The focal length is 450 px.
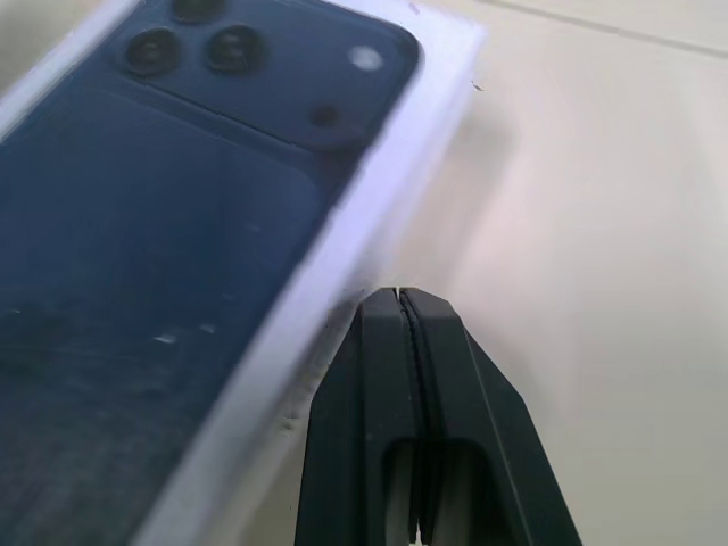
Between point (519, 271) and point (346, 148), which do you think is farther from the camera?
point (519, 271)

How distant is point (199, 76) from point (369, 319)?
69mm

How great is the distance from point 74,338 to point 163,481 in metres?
0.030

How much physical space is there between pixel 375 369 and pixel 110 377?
0.047 meters

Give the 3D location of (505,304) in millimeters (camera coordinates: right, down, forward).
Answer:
(42, 9, 128)

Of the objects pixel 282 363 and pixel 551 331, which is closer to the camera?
pixel 282 363

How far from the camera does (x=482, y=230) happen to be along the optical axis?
5.47 inches

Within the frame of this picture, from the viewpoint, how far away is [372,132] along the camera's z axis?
0.093 meters

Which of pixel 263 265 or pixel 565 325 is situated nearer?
pixel 263 265

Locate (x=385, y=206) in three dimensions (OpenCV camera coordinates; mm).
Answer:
(5, -13, 87)

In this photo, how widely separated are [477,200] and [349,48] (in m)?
0.064

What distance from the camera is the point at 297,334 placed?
7.8 cm

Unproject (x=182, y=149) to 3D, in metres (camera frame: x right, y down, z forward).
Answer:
(-0.037, -0.026, 0.094)

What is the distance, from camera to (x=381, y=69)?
99 mm

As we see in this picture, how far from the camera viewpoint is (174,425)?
74 mm

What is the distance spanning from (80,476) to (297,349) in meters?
0.040

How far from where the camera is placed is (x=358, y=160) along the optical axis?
0.091m

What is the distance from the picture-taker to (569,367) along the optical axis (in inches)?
4.65

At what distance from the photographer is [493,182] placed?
14.6cm

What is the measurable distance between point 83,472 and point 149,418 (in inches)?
0.50

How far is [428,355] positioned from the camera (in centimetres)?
6.8
